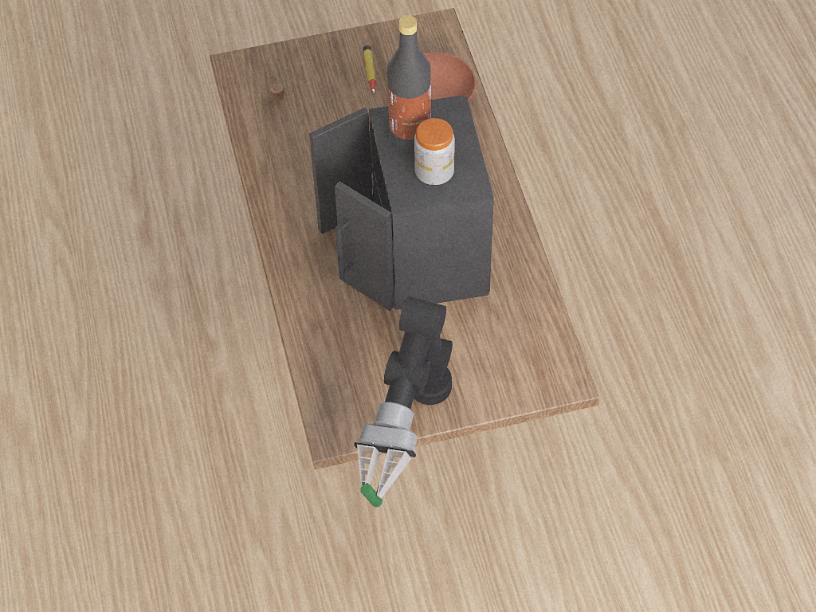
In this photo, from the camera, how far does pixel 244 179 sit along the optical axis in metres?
3.510

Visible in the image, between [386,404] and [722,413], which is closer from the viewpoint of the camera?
[386,404]

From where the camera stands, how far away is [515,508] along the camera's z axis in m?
3.909

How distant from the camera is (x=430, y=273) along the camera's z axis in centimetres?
324.7

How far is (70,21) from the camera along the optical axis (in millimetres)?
4794

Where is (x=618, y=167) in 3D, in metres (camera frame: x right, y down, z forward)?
(0.540, -0.354, 4.468)

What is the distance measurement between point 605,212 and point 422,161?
140.0 centimetres

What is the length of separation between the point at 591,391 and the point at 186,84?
1.875 metres

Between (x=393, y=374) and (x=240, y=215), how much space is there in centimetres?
148.9

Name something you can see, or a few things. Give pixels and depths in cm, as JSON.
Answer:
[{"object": "bottle", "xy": [408, 88], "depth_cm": 301.5}, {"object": "cylinder", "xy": [370, 495], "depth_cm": 291.9}]

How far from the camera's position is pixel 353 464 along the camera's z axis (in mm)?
3980

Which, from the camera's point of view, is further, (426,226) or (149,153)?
(149,153)

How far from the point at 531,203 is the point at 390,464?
1579 millimetres

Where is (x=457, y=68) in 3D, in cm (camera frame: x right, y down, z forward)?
(10.4, -49.7, 363.9)

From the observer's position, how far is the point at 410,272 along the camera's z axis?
10.608 feet

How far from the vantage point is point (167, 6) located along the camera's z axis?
15.812 ft

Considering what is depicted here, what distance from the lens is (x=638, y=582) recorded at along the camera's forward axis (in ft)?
12.470

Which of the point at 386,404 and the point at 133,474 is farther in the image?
the point at 133,474
